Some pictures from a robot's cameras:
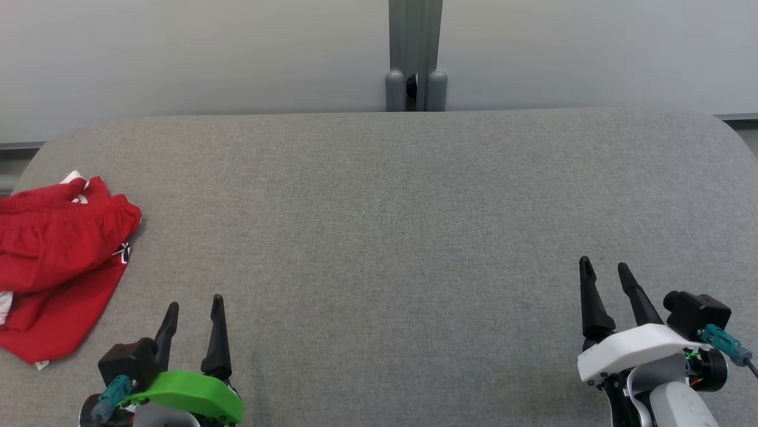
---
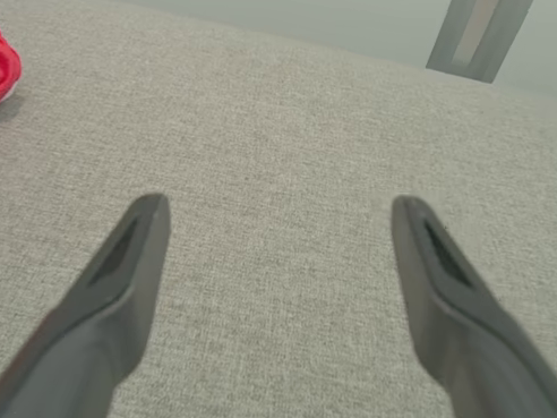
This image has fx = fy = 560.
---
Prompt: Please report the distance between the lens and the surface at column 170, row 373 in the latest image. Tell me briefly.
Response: 7.8 inches.

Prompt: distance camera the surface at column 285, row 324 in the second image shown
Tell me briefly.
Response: Its depth is about 8.7 inches.

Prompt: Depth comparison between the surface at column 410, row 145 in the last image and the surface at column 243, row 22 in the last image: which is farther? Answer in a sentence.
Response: The surface at column 243, row 22 in the last image is farther.

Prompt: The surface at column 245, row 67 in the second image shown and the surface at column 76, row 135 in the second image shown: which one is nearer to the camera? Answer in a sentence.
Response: It looks like the surface at column 76, row 135 in the second image shown is nearer.

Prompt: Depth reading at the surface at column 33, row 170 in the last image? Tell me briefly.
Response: It's 10.0 inches away.

